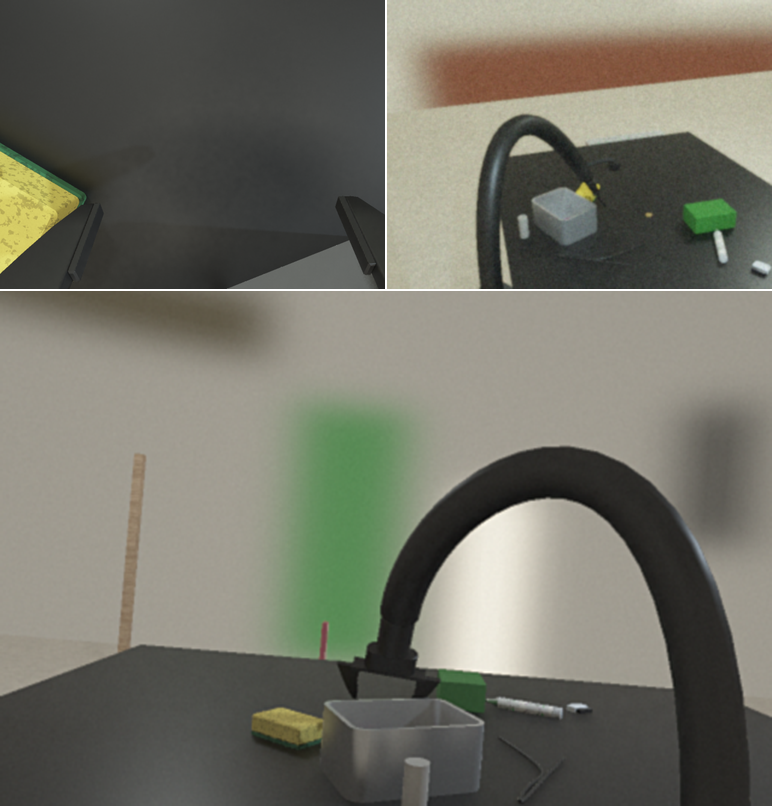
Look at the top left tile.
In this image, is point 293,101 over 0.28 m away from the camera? No.
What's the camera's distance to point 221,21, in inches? 5.6 in.
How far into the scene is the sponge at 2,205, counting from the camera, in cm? 14.2 cm.
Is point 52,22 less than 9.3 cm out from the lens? No.
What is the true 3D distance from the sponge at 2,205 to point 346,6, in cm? 17.5 cm.
